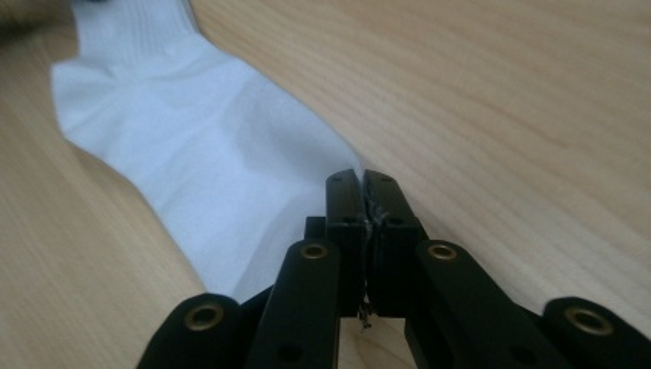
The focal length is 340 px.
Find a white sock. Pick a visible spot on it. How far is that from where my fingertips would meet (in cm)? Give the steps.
Where the fingertips would meet: at (351, 203), depth ≈ 11.2 cm
White sock: at (226, 152), depth ≈ 16.9 cm
Ahead = object depth - fingertip depth = 16.9 - 11.2 = 5.7 cm
Right of the fingertips ≈ -5.9 cm
Down from the fingertips ≈ -2.2 cm
Distance = sqrt(ahead^2 + right^2 + down^2) = sqrt(5.7^2 + (-5.9)^2 + (-2.2)^2) = 8.5 cm
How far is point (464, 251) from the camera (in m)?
0.07
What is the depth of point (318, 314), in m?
0.06
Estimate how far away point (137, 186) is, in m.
0.17
